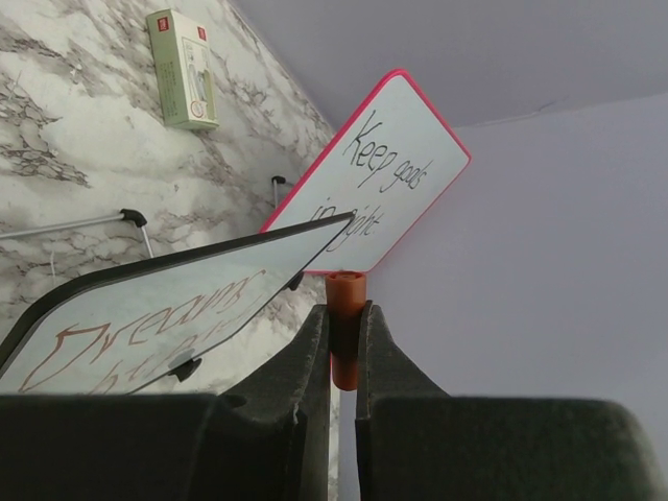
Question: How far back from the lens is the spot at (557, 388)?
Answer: 0.712 metres.

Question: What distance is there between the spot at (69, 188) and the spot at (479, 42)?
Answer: 0.598 metres.

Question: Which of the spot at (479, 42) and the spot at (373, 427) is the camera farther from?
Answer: The spot at (479, 42).

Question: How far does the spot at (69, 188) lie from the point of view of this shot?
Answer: 0.386 metres.

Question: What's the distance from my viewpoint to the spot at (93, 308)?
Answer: 0.195 metres.

